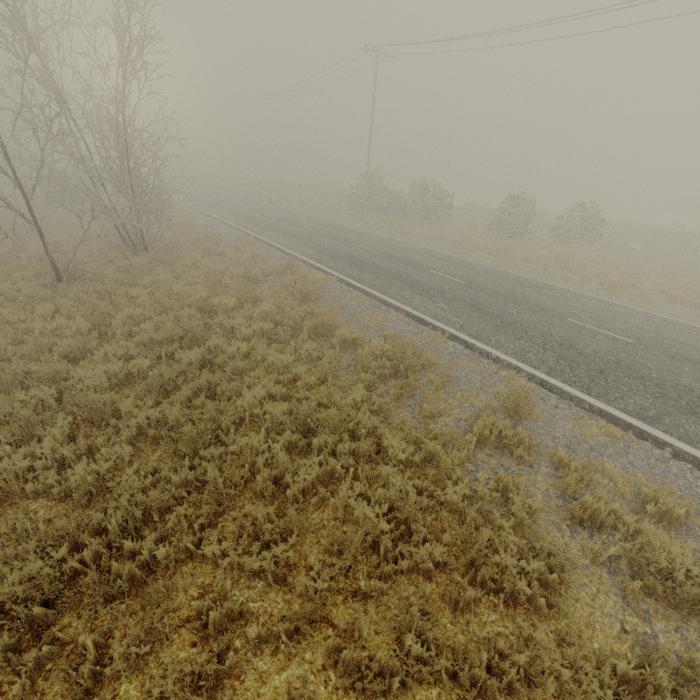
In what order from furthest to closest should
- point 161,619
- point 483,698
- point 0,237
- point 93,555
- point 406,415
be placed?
point 0,237 → point 406,415 → point 93,555 → point 161,619 → point 483,698

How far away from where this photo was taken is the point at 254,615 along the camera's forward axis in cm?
389

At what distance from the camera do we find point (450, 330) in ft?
32.5

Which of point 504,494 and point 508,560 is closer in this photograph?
point 508,560

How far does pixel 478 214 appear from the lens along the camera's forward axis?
27.7 metres

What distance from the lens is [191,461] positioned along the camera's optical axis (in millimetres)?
5535

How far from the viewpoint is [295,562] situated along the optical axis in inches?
174

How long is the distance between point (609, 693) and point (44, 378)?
951cm

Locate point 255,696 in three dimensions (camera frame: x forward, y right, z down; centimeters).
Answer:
(331, -89, 327)

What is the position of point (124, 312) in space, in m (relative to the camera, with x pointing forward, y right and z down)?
(9.40, -6.06, -1.01)

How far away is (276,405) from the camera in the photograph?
6613 millimetres

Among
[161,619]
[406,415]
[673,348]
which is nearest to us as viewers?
[161,619]

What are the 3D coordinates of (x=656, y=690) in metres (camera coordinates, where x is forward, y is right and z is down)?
(3.33, 2.92, 3.24)

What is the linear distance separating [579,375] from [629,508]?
11.5 feet

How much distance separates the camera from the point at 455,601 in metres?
3.92

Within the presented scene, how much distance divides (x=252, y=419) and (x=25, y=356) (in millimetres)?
6132

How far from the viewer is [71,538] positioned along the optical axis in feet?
14.1

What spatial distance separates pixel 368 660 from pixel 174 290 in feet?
37.0

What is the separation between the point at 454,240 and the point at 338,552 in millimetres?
19760

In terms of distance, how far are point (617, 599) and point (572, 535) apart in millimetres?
774

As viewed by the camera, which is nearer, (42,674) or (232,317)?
(42,674)

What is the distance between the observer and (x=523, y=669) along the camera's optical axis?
3455 mm

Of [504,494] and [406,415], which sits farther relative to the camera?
[406,415]
